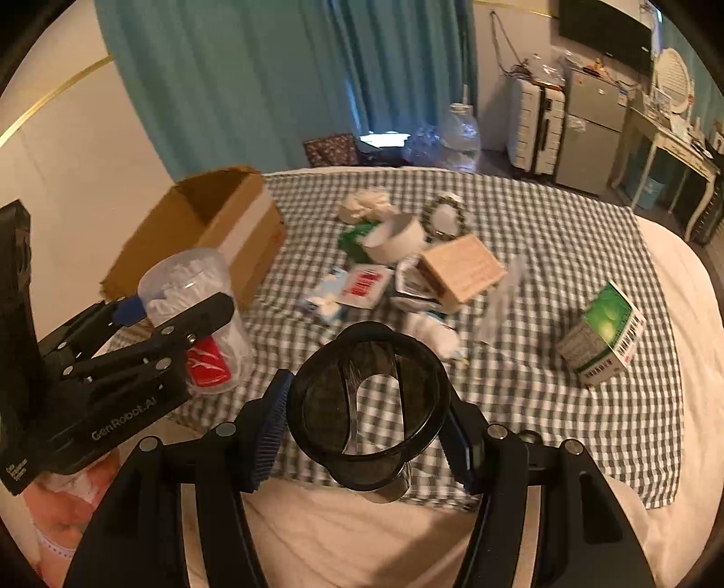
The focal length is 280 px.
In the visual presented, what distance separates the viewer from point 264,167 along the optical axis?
1.07 metres

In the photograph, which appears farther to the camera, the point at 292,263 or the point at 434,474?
the point at 292,263

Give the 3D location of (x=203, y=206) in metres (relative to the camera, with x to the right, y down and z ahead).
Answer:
(-0.301, -0.181, 0.443)

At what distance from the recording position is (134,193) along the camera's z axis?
20.29 inches

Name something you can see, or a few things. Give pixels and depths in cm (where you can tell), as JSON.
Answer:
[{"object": "green carton", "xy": [602, 330], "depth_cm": 20.2}, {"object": "white round tub", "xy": [398, 235]}, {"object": "wooden box", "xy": [461, 267], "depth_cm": 30.0}, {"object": "dark tinted cup", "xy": [369, 398], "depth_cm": 28.9}, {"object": "open cardboard box", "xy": [212, 217]}]

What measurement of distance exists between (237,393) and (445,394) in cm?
30.6

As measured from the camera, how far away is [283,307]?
0.38 metres

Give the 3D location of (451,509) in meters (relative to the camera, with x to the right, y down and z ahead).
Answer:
(0.086, 0.200, 0.204)

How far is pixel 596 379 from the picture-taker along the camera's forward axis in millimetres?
220

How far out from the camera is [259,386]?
319mm

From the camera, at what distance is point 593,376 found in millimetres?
221

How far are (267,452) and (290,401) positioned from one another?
23 millimetres

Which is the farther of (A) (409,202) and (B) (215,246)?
(A) (409,202)

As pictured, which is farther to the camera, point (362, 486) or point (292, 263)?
point (292, 263)

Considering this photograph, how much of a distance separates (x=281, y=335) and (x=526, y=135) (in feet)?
5.23

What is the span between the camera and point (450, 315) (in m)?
0.33

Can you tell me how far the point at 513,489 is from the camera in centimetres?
4.8

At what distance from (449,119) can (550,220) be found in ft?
3.88
